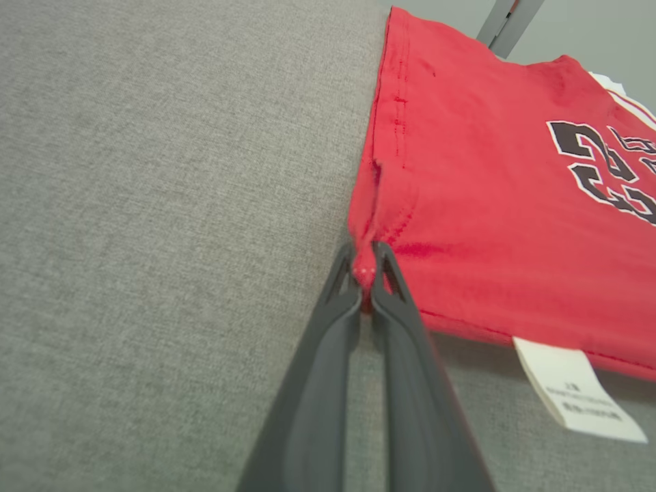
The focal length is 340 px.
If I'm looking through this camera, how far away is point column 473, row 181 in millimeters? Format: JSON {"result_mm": 174}
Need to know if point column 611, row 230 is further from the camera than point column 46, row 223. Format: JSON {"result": true}
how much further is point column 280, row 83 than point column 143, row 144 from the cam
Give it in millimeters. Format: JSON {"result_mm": 45}
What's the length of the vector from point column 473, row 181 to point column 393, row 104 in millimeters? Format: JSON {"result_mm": 69}
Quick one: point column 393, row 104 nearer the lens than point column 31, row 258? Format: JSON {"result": false}
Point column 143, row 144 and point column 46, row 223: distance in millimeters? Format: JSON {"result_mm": 48}
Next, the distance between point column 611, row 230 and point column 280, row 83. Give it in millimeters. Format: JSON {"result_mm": 213}
